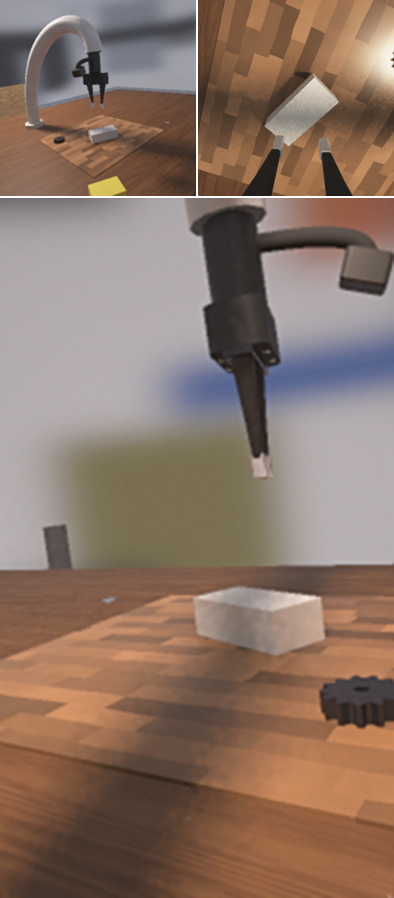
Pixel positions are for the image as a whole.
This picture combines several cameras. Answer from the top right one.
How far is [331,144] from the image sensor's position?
29.3 centimetres

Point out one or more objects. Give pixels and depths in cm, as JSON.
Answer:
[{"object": "block", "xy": [301, 110], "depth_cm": 23.8}]

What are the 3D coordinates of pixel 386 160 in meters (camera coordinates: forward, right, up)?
(0.301, 0.161, -0.112)

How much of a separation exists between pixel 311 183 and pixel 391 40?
28.0 centimetres

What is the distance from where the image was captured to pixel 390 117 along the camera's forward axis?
27.3cm

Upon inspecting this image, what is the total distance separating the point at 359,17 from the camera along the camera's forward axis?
0.23 m

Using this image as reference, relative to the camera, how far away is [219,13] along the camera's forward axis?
0.23 metres

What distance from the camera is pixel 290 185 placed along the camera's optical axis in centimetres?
32.7

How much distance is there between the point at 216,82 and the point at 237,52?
61 millimetres

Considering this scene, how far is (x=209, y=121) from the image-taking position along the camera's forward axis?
0.936 feet

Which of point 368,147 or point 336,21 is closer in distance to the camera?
point 336,21

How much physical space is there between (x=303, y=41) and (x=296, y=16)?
1.36 inches

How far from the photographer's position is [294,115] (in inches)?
9.49

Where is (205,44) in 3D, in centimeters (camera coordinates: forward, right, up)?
(24.6, -13.3, 7.8)

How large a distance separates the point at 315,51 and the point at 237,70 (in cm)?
12.0

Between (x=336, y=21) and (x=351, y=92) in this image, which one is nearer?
(x=336, y=21)

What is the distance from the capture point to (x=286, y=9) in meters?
0.23
